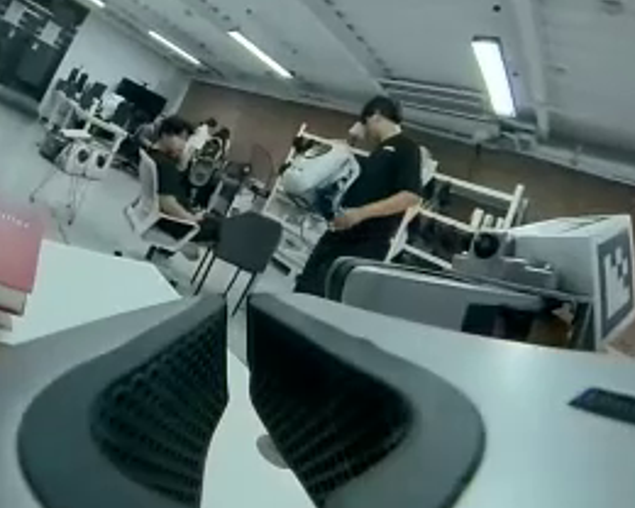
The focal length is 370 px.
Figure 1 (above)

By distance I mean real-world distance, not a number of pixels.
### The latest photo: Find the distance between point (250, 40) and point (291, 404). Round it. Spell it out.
four hundred fifty-seven centimetres

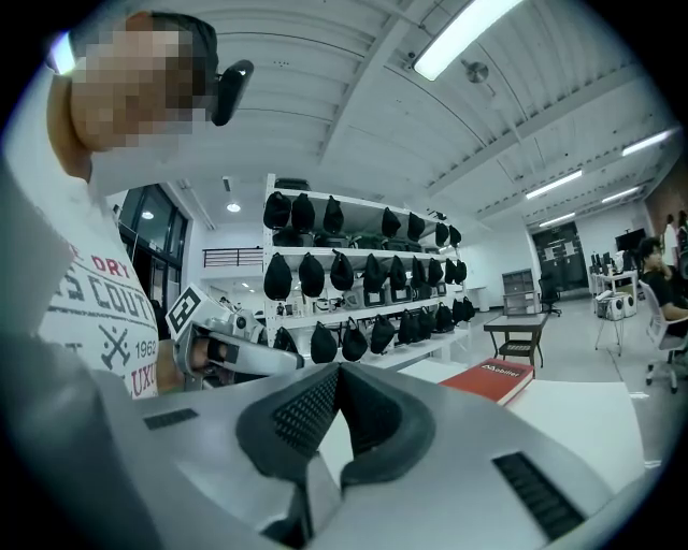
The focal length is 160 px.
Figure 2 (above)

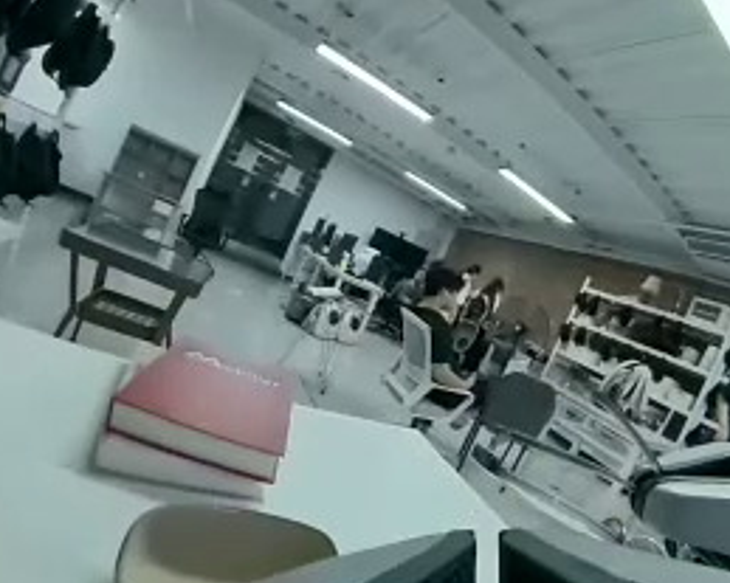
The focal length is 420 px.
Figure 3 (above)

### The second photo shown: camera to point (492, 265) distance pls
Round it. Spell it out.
three hundred sixty-six centimetres

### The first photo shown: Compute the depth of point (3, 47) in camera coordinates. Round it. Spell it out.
two hundred eighty-four centimetres

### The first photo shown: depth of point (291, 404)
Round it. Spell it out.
ten centimetres

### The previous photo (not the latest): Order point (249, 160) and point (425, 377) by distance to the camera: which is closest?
point (425, 377)

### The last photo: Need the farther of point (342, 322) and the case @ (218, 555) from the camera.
point (342, 322)

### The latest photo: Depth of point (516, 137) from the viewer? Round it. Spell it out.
four hundred six centimetres

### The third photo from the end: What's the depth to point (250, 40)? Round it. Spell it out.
three hundred eighty-two centimetres

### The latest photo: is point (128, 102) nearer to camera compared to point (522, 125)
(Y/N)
N

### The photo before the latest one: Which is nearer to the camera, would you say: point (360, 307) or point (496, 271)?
point (360, 307)

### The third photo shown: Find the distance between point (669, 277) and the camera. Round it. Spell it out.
three hundred sixty-nine centimetres

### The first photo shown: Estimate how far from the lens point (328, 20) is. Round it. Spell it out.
three hundred eleven centimetres

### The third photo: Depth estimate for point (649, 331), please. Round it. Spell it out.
three hundred fifty-six centimetres

